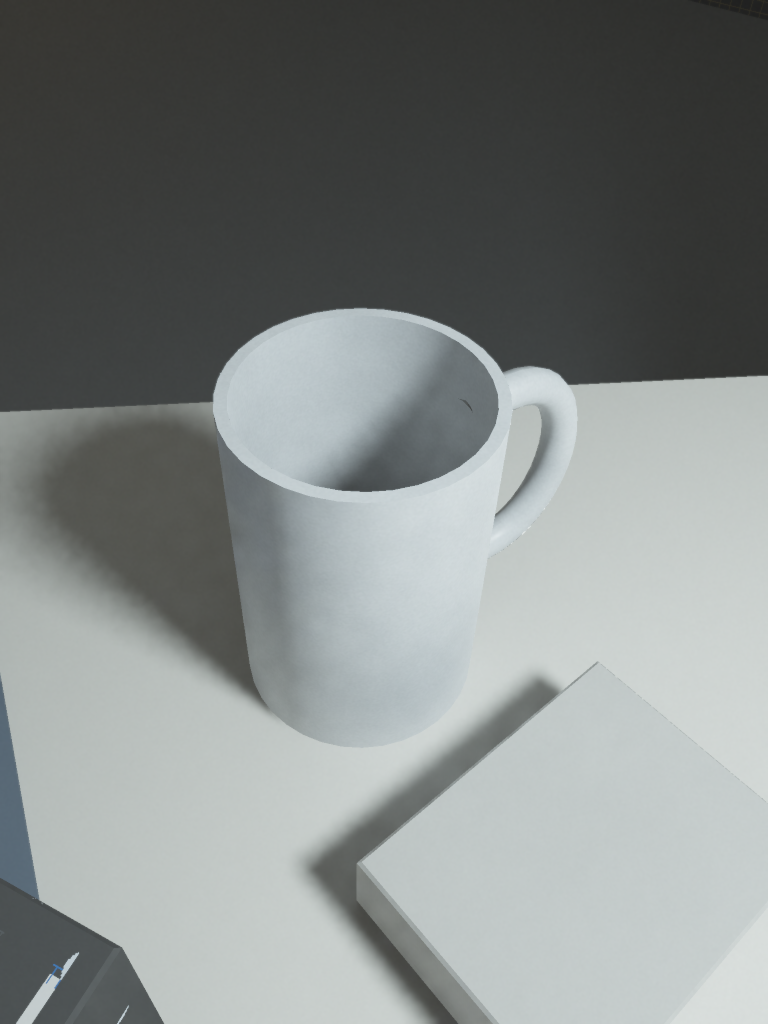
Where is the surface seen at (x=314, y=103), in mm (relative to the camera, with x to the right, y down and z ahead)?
(-155, -911, 2037)

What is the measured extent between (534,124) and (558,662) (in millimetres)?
1958

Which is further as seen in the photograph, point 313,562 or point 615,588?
point 615,588

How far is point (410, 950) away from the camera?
0.206 meters

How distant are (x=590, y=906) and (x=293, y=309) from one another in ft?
4.518

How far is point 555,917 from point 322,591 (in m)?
0.087

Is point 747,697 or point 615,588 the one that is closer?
point 747,697

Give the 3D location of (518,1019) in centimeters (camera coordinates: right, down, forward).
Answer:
(2.7, 10.3, 18.5)

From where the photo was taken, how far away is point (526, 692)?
0.265 m

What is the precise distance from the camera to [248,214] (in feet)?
5.580

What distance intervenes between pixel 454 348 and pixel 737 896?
0.459ft

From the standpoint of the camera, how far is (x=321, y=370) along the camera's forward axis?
232 millimetres

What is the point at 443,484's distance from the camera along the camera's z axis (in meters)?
0.184

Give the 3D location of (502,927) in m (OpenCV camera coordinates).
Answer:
(0.026, 0.090, 0.197)

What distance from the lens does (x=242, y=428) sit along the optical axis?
219 mm

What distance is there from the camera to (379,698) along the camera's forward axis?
0.234 m

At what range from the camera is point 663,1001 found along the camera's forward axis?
0.188 m

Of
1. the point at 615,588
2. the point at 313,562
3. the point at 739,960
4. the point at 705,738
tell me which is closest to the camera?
the point at 313,562

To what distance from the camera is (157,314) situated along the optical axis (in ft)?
4.850

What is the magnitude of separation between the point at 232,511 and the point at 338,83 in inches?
84.61

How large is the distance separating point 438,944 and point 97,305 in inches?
57.00

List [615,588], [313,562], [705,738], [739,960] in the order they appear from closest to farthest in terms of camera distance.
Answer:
1. [313,562]
2. [739,960]
3. [705,738]
4. [615,588]

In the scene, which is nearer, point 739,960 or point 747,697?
point 739,960
